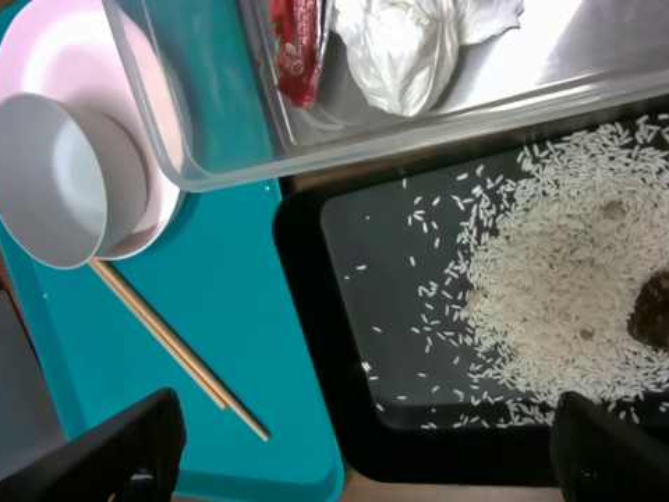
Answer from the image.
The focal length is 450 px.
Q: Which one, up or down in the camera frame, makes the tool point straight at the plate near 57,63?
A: Up.
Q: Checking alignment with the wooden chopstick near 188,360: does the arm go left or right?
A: Left.
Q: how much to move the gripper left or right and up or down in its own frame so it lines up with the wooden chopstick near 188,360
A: Left: 14.3 cm, down: 15.9 cm.
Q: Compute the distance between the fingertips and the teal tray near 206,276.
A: 27.4 cm.
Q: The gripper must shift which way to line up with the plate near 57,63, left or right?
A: Left.
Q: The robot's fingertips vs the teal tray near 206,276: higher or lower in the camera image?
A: Lower.
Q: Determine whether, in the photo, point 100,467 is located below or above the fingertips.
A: Below.
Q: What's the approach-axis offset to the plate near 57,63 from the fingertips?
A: 28.4 cm.
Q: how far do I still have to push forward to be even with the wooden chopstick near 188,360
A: 21.8 cm.
